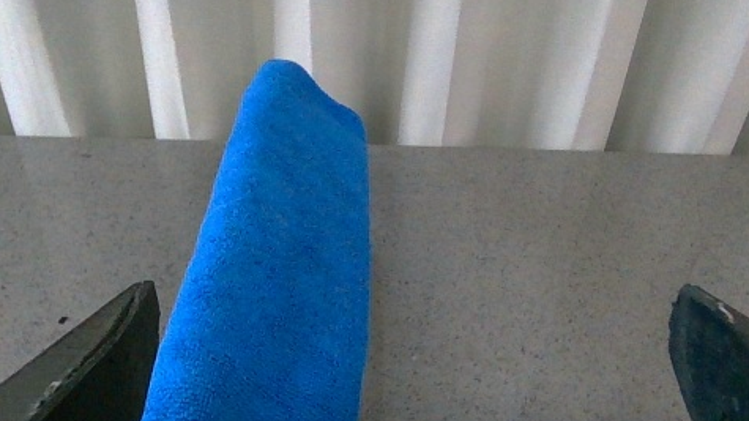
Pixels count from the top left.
* **fingertip plane to the folded towel @ (275, 311):** 17 cm
* **fingertip-to-folded towel @ (275, 311) lateral offset:** 5 cm left
* **the folded towel @ (275, 311) above/below tool axis (wrist cam):** 15 cm down
